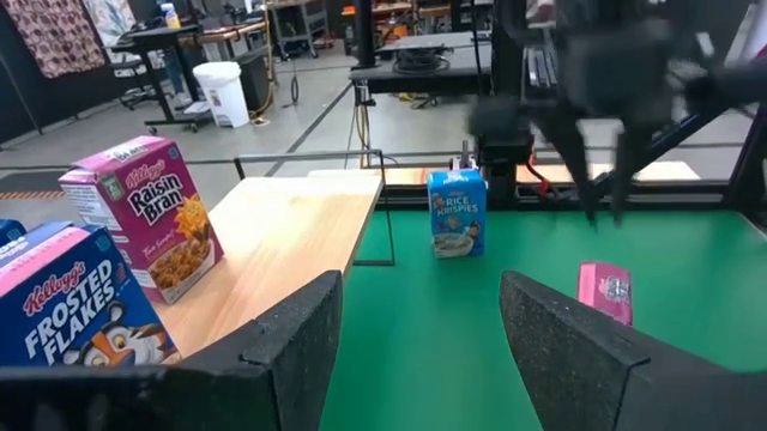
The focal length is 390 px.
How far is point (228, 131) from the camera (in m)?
3.745
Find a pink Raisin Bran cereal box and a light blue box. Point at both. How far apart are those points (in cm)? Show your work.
Pink Raisin Bran cereal box: pixel (128, 187), depth ≈ 28.5 cm
Light blue box: pixel (457, 187), depth ≈ 51.0 cm
Gap in the image plane ≈ 28.4 cm
Depth gap = 51.0 - 28.5 = 22.5 cm
Straight-line distance = sqrt(gap in the image plane^2 + depth gap^2) = sqrt(28.4^2 + 22.5^2) = 36.2 cm
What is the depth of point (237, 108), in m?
3.722
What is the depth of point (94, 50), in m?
4.641
